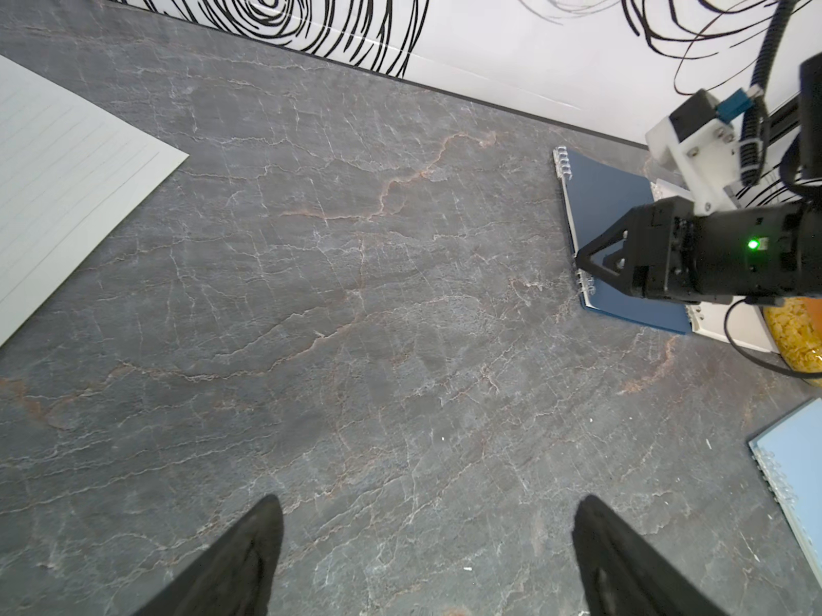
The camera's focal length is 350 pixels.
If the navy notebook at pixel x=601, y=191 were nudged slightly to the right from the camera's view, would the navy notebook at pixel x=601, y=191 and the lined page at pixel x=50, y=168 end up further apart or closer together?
further apart
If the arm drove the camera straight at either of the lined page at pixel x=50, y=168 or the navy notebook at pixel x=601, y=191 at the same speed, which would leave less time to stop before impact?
the lined page
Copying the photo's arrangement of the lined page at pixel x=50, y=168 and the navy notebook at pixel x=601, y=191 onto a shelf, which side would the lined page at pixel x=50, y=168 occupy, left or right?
left
